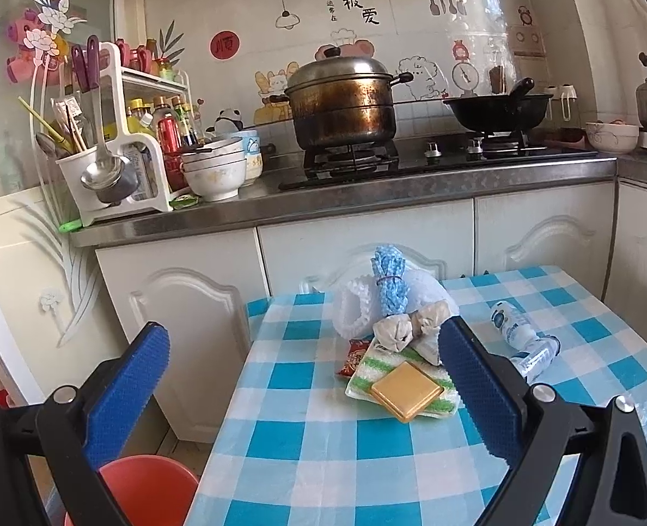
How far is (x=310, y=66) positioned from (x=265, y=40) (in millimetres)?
422

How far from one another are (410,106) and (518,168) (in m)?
0.58

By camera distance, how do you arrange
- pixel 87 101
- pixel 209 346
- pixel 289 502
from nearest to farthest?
pixel 289 502
pixel 87 101
pixel 209 346

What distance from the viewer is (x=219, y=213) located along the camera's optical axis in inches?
22.54

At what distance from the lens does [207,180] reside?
579 mm

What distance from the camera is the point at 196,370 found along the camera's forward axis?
2.427 ft

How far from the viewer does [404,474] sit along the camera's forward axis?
26.5 cm

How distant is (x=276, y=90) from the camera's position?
3.205 ft

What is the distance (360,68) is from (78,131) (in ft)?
1.96

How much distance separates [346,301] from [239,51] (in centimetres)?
94.6

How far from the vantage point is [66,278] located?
0.62 m

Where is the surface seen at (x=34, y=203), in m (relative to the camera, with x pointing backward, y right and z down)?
(-0.520, -0.635, -0.112)

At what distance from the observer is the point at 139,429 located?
80.4 centimetres

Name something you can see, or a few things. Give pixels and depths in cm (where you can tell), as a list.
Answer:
- steel counter (362, 200): 55.5 cm
- pot (341, 102): 65.8 cm
- blue-checked table (308, 462): 29.3 cm
- red bin (134, 506)
- knotted dirty rag (403, 328): 37.5 cm
- blue rolled cloth (388, 279): 42.0 cm

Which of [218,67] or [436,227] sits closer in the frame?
[436,227]

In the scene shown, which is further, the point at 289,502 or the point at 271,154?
the point at 271,154

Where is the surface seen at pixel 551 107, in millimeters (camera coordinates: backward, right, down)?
(-820, 768, -483)

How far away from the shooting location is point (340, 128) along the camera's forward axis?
0.68 metres
